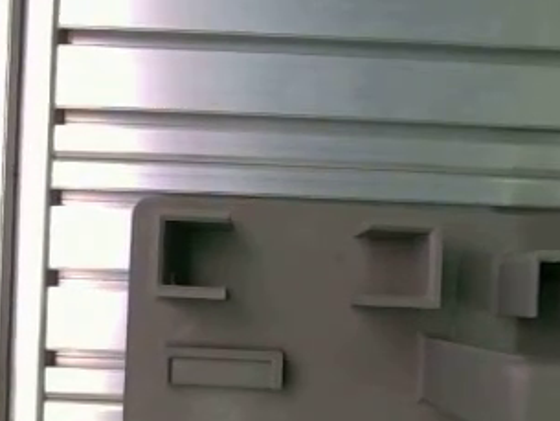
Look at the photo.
So how far away from us is the grey plastic fixture at pixel (351, 390) in this picture?
34.7 cm.

So how far away from us is the point at (492, 186) in this picture?
37.1 cm.

So how far away from us is the point at (399, 223) in this picture?
32.3 cm.

